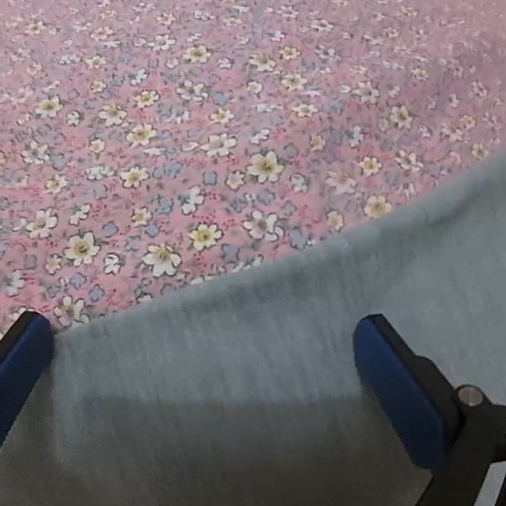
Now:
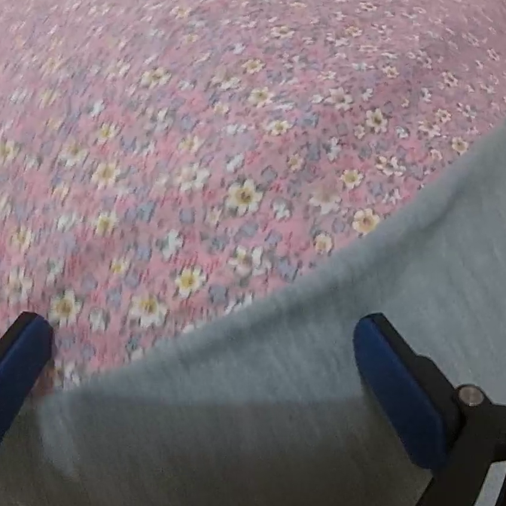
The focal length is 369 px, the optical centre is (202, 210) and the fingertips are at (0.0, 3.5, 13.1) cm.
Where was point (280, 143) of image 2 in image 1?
[305, 124]
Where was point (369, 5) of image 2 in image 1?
[410, 9]
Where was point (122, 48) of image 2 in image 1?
[168, 25]
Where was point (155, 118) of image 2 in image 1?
[192, 91]
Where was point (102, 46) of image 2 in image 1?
[150, 22]
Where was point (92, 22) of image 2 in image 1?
out of view
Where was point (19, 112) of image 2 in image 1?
[66, 73]
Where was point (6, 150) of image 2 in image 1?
[50, 105]
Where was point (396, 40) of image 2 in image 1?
[430, 46]
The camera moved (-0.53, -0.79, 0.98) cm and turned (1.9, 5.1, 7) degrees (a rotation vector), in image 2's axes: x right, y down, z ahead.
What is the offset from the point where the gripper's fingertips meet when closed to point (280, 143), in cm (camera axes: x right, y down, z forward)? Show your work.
Same point in image 1: (305, 124)
Lens distortion: too large to triangulate
Depth by eye ≈ 13.7 cm
Right of the camera ≈ 3.0 cm
Down from the camera ≈ -2.6 cm
From the fingertips = (right, down, depth) - fingertips = (3.0, -2.6, 13.7) - (0.0, 3.5, 13.1) = (3.0, -6.1, 0.6) cm
Between the fingers? no
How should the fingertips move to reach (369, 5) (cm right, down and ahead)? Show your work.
Same point in image 1: (410, 9)
Lens distortion: too large to triangulate
Depth by eye ≈ 18.8 cm
Right of the camera ≈ 10.5 cm
Down from the camera ≈ -12.9 cm
From the fingertips = (right, down, depth) - fingertips = (10.5, -12.9, 18.8) - (0.0, 3.5, 13.1) = (10.5, -16.4, 5.7) cm
Between the fingers? no
